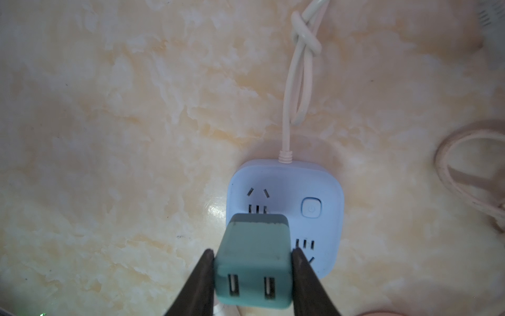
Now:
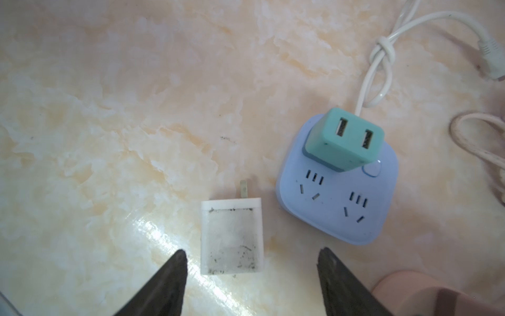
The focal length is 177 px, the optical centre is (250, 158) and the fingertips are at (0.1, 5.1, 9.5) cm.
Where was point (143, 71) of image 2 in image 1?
[87, 194]
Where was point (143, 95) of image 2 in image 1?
[99, 216]
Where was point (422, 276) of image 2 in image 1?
out of view
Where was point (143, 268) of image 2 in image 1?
out of view
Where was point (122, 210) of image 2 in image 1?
[134, 304]
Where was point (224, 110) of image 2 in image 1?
[169, 211]
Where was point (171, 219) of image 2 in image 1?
[168, 304]
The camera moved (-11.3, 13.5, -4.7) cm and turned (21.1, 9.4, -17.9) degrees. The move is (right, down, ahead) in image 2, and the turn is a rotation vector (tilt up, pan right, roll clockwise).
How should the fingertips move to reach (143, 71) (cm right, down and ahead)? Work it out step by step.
Match in image 1: (87, 194)
Lens distortion: small
Without the rotation = (87, 194) rotated by (-21.1, -9.4, 17.9) degrees = (-17, 206)
Disparity in x = -17 - 143 = -160 px
Pixels from centre = -17 - 250 = -267 px
Depth = (focal length * move right - pixels from centre * move ahead) / disparity = (177 * (-11.3) - (-267) * (-4.7)) / (-160) = (-2000.1 - 1254.9) / (-160) = -3255 / (-160) = 20.3 cm
Right of the camera ≈ -12.3 cm
Down from the camera ≈ -9.4 cm
From the fingertips = (right, down, depth) - fingertips = (-12.3, -9.4, 20.3) - (0.1, 5.1, 9.5) = (-12.4, -14.5, 10.8) cm
Between the fingers? no
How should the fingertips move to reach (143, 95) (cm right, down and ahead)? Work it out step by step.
Match in image 1: (99, 216)
Lens distortion: small
Without the rotation = (99, 216) rotated by (-21.1, -9.4, 17.9) degrees = (-25, 242)
Disparity in x = -25 - 143 = -168 px
Pixels from centre = -25 - 250 = -275 px
Depth = (focal length * move right - pixels from centre * move ahead) / disparity = (177 * (-11.3) - (-275) * (-4.7)) / (-168) = (-2000.1 - 1292.5) / (-168) = -3292.6 / (-168) = 19.6 cm
Right of the camera ≈ -11.9 cm
Down from the camera ≈ -6.6 cm
From the fingertips = (right, down, depth) - fingertips = (-11.9, -6.6, 19.6) - (0.1, 5.1, 9.5) = (-12.0, -11.7, 10.1) cm
Between the fingers? no
